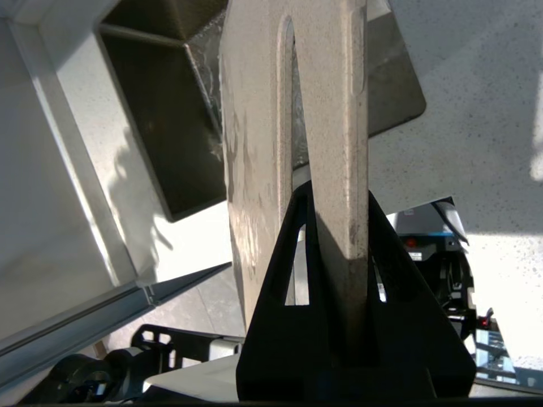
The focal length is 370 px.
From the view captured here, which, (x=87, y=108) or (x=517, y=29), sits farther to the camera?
(x=87, y=108)

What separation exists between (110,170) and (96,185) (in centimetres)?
4.3

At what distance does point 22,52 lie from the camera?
0.79 metres

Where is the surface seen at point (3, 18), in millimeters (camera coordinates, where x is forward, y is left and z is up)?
(759, 532, 370)

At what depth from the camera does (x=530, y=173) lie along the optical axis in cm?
36.4

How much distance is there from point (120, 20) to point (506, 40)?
67.0cm

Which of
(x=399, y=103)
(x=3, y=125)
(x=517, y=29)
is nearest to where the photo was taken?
(x=517, y=29)

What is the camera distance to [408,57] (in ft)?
1.35

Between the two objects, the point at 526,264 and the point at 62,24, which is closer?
the point at 526,264

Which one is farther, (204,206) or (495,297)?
(204,206)

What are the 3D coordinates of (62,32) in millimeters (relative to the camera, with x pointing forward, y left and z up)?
(819, 454, 373)

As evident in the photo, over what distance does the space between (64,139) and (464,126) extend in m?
0.76

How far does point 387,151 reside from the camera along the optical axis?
0.45 meters

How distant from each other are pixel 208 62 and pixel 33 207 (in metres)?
0.48

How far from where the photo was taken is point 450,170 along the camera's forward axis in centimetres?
41.0

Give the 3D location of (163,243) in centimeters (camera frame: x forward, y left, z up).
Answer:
(75.4, 21.8, -8.2)

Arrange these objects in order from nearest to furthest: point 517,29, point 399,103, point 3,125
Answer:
point 517,29 → point 399,103 → point 3,125

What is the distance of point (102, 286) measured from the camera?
0.76 meters

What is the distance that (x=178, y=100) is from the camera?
0.81 meters

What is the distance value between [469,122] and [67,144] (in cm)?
75.6

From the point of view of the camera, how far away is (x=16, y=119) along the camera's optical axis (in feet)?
2.45

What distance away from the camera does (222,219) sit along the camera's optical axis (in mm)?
646

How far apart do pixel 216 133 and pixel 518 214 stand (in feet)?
2.12
